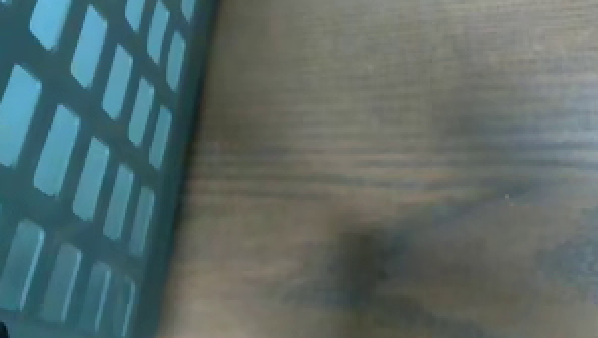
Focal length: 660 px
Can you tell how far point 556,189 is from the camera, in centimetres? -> 27.2 cm
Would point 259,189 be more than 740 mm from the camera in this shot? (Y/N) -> N
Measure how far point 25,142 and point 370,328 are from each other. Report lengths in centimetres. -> 15.6 cm
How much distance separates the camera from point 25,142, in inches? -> 7.0 in
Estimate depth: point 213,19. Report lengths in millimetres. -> 341 mm
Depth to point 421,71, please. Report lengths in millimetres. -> 307 mm
